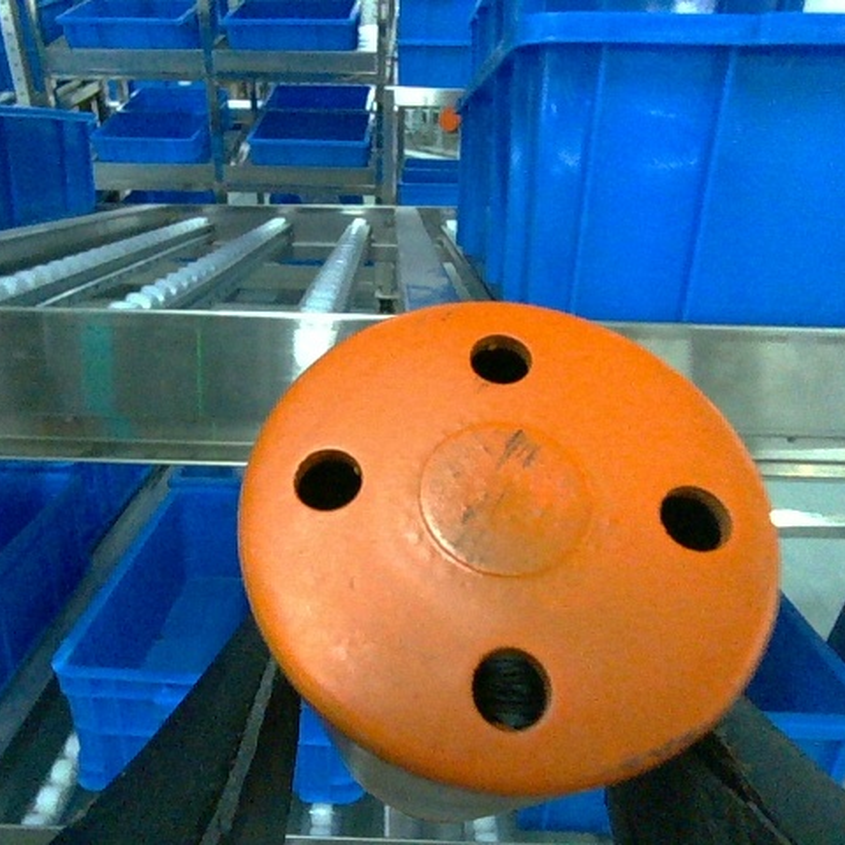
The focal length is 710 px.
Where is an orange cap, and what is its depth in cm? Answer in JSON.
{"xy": [506, 539], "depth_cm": 6.3}
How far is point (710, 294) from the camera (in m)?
0.407
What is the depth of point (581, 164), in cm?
38.1
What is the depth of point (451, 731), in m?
0.062
